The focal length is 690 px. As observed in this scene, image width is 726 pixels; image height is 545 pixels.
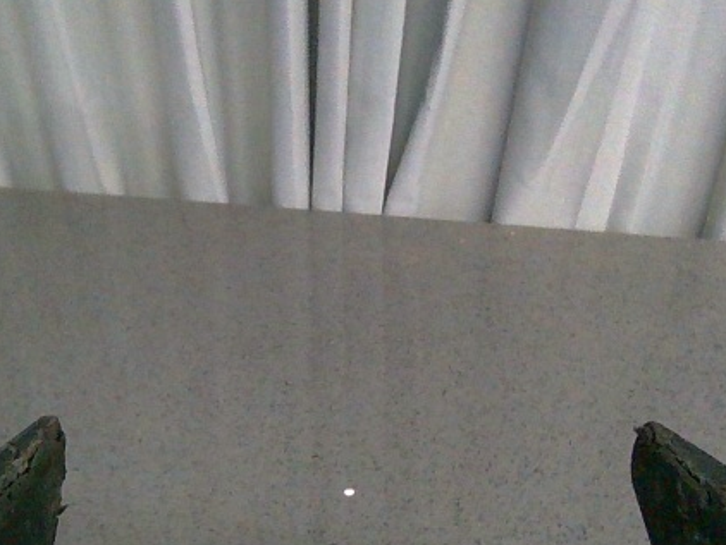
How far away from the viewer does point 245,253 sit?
0.61 meters

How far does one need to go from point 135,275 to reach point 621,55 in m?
0.43

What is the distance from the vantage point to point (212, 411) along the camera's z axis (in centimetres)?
43.4

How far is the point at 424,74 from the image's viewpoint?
596mm

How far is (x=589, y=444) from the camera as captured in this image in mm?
424

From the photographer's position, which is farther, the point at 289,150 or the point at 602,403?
the point at 289,150

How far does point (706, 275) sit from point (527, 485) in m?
0.30

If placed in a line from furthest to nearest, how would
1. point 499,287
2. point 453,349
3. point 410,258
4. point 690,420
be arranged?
point 410,258, point 499,287, point 453,349, point 690,420

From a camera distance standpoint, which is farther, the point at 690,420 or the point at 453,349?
the point at 453,349

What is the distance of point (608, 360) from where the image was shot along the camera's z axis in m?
0.49

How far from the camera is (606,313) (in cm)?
54.4

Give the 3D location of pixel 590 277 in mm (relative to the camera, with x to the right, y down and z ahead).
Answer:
(187, 5, 588)

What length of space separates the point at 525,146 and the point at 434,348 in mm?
221

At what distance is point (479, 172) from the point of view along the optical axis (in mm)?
664

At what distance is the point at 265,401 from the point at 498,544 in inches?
6.62

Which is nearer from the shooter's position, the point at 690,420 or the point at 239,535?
the point at 239,535

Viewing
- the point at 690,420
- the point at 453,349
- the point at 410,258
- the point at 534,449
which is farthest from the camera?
the point at 410,258

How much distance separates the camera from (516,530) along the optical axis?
14.43 inches

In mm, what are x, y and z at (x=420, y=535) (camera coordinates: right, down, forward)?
(30, 138, 361)

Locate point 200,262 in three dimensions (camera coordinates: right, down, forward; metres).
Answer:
(-0.144, -0.009, 0.596)

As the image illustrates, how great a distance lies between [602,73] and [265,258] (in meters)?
0.31

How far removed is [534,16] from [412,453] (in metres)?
0.36

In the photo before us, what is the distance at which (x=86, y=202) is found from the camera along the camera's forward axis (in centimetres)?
69.4
